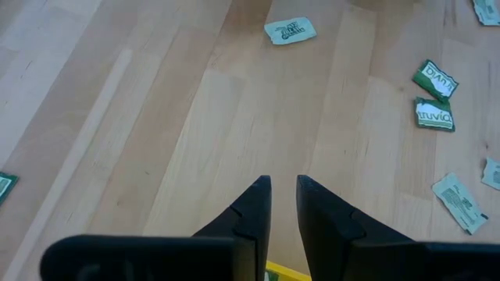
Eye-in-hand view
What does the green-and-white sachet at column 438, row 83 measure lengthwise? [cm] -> 5.2 cm
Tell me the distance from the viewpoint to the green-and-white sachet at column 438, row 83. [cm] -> 31.6 cm
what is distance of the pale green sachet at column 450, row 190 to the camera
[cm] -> 28.1 cm
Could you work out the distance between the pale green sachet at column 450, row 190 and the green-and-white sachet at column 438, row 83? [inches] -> 5.3 in
